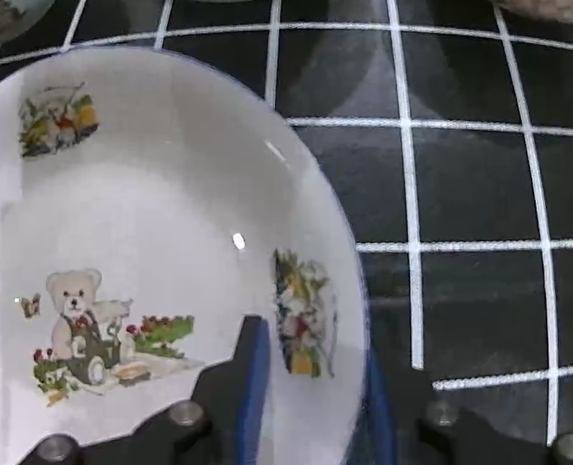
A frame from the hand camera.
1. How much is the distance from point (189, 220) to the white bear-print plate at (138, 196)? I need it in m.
0.021 meters
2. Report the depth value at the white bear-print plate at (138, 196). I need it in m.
0.145 meters
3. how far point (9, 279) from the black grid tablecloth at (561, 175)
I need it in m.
0.216 meters
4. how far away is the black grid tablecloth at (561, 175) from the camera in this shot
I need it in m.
0.149 meters
